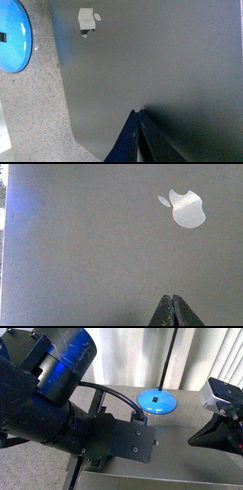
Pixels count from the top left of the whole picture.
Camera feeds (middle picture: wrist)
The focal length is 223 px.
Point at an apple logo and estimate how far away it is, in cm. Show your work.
Position in the image: (187, 209)
Endpoints: (172, 190), (199, 225)
Apparent size = √((199 - 172)² + (225 - 190)²) = 44 px
Real size ≈ 4.1 cm
Depth = focal length · real size / apparent size = 223 · 4.1 / 44 = 20.8 cm
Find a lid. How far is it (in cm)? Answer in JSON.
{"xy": [109, 255], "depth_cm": 16.9}
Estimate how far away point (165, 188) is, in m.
0.206
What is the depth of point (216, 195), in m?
0.212
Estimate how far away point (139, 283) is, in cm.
16.8
